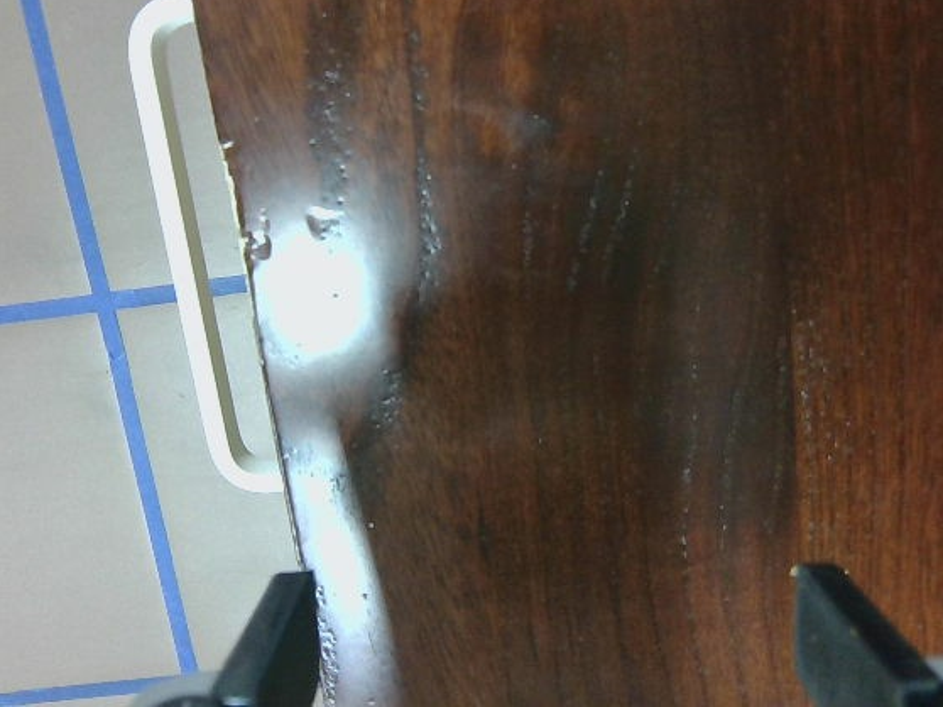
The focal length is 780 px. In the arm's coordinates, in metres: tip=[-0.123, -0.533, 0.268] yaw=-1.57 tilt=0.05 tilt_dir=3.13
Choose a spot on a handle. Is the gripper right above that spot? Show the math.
Handle: pixel (164, 14)
Where the gripper would land: (534, 468)
Error right in the image: about -0.110 m
Error up in the image: about 0.134 m
Image right, in the arm's axes = (cos(yaw), sin(yaw)) = (cos(-1.57), sin(-1.57)) = (0.001, -1.000)
Image up, in the arm's axes = (-sin(yaw), cos(yaw)) = (1.000, 0.001)
Move = error right * image right + error up * image up = -0.110 * (0.001, -1.000) + 0.134 * (1.000, 0.001) = (0.134, 0.110) m
Goal = tip + move = (-0.123, -0.533) + (0.134, 0.110) = (0.011, -0.423) m
Distance to move = sqrt(0.134^2 + 0.110^2) = 0.173 m
Lined up (within 0.02 m)? 0.173 >= 0.02, so no
